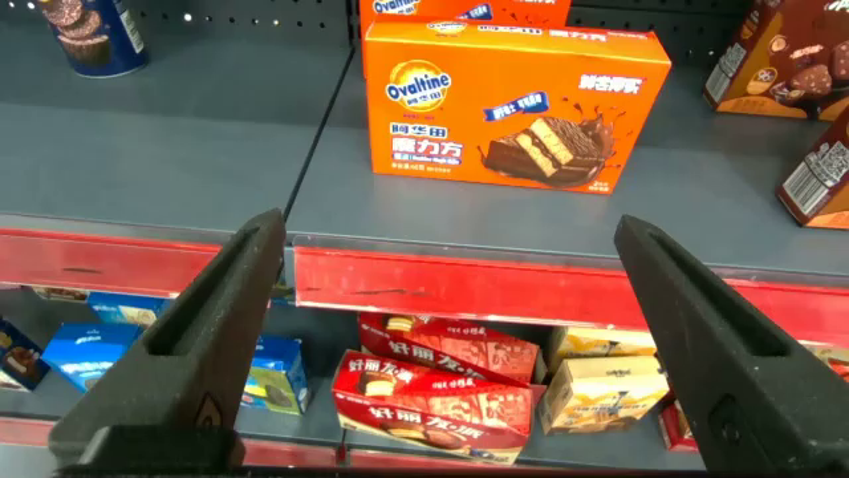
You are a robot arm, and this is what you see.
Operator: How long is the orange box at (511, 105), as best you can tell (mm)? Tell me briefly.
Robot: That's around 168 mm.
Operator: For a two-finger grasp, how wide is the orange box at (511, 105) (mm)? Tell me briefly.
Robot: 98 mm
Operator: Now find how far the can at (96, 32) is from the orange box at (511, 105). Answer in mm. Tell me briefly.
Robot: Approximately 363 mm.
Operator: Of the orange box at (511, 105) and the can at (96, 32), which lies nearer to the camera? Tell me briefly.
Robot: I'd say the orange box.
